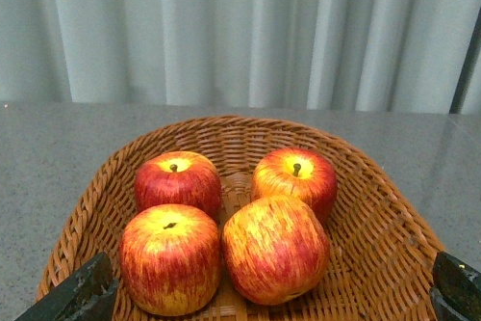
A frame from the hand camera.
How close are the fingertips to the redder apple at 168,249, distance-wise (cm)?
14
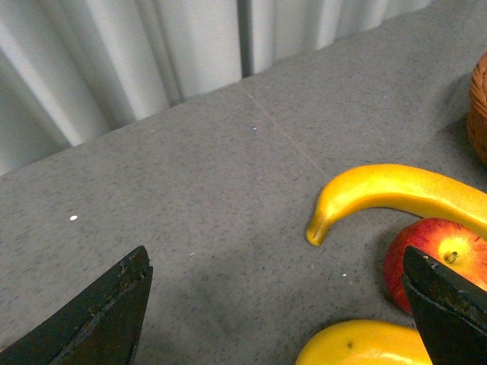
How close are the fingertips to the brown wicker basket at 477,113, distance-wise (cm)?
30
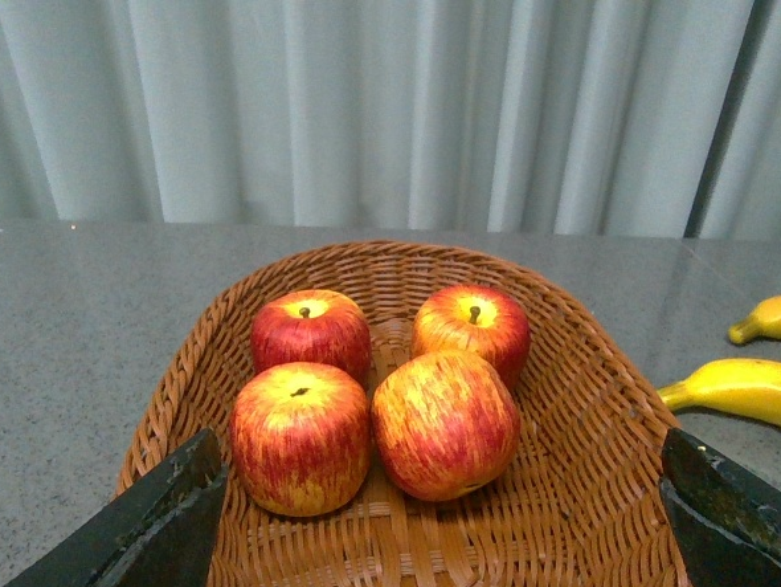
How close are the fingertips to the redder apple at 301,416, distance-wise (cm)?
14
